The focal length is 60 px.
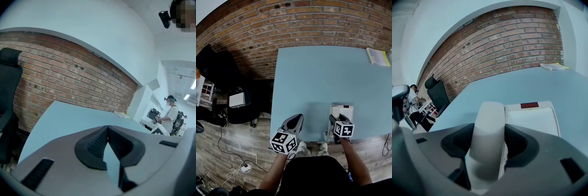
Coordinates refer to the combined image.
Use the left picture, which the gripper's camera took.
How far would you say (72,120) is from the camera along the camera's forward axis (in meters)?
0.424

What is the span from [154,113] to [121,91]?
7.370ft

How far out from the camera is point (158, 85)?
82.0 centimetres

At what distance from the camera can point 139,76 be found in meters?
0.788

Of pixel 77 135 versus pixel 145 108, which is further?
pixel 145 108

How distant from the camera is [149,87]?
91.0 cm

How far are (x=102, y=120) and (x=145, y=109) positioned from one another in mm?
1137

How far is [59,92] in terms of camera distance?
609 mm

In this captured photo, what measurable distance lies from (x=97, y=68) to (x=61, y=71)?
42.7 cm

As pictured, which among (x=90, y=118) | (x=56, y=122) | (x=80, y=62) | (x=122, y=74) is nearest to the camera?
(x=56, y=122)

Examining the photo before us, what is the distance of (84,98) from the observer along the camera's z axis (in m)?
0.730

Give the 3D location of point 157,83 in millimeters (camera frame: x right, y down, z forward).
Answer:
(1151, -296, 772)

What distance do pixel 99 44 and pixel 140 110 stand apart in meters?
1.299

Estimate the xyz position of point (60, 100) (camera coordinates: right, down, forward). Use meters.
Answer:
(-0.439, 0.029, 0.635)

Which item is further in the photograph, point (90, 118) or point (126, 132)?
point (90, 118)

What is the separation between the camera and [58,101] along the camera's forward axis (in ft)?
2.058

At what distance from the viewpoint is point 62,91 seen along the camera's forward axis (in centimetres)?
61.8
